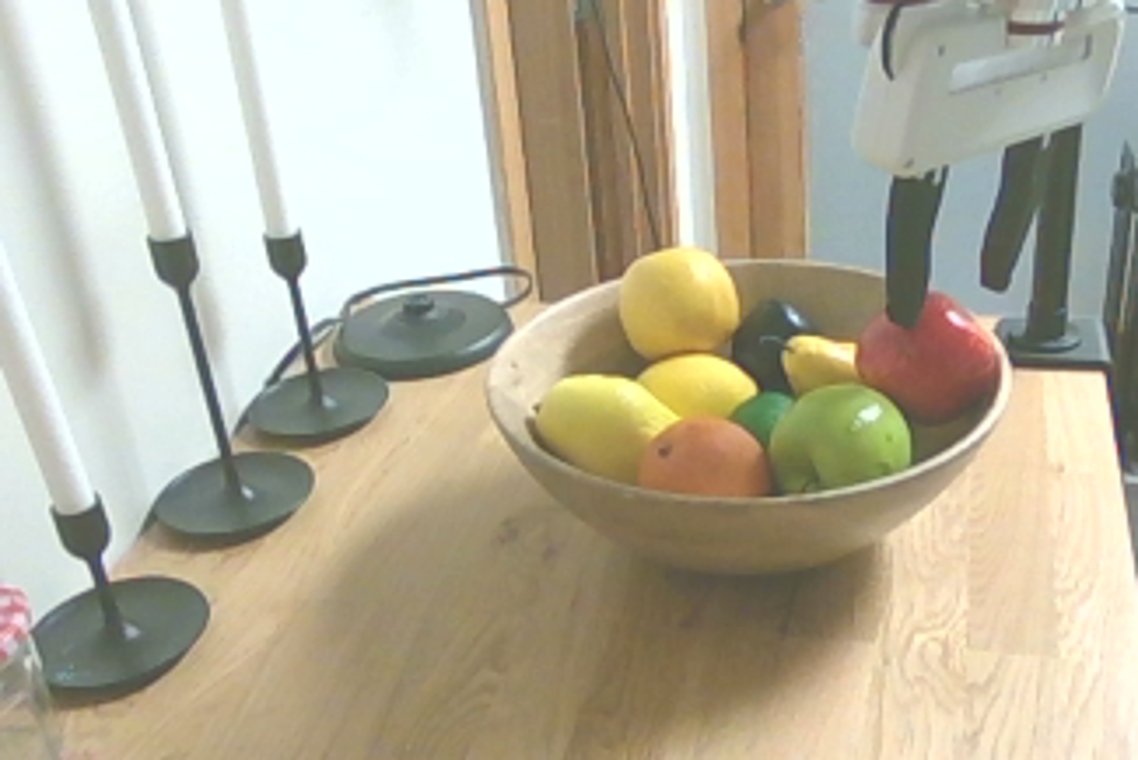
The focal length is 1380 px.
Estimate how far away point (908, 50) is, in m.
0.662
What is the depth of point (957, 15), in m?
0.672
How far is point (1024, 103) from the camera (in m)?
0.737
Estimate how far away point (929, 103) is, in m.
0.673
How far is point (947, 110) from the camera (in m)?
0.687
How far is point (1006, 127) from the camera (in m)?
0.734
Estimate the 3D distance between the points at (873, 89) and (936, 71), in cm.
3.1
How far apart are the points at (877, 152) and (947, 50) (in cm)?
5.8
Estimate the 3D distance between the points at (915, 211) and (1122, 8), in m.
0.167
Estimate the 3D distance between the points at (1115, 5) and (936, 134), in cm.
14.8
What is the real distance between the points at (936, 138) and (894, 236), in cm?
7.2
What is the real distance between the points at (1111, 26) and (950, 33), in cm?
15.4
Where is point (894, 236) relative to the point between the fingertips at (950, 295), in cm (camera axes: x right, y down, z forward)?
-4.2, -2.7, -5.3
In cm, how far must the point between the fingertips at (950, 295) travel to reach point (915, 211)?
8.8
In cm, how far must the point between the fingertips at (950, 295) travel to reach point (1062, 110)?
11.9
